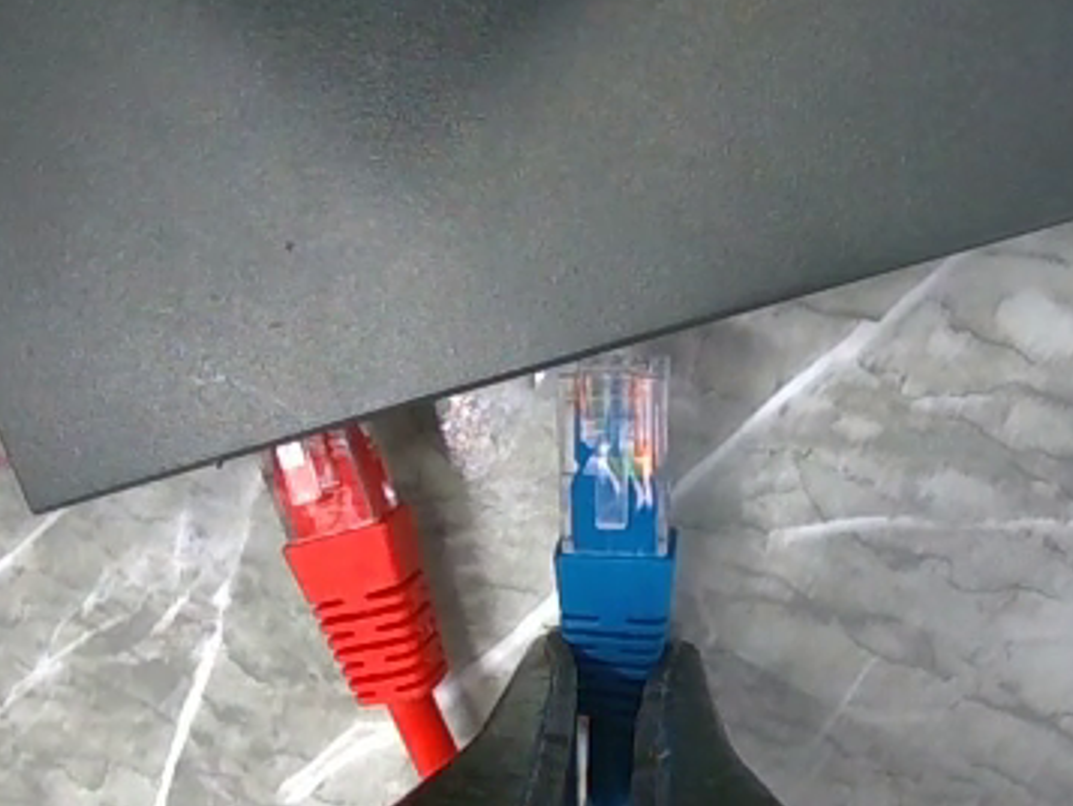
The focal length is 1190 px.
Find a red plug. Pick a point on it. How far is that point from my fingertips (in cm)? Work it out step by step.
Where the fingertips would meet: at (614, 670), depth: about 14.9 cm
Red plug: at (350, 530), depth: about 13.5 cm
Forward = object depth - fingertip depth = 13.5 - 14.9 = -1.4 cm
Right of the fingertips: about -3.0 cm
Down from the fingertips: about -1.8 cm
Total distance = sqrt(forward^2 + right^2 + down^2) = sqrt((-1.4)^2 + (-3.0)^2 + (-1.8)^2) = 3.8 cm
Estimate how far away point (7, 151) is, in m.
0.116
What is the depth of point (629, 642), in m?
0.136
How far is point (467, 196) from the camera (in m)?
0.114
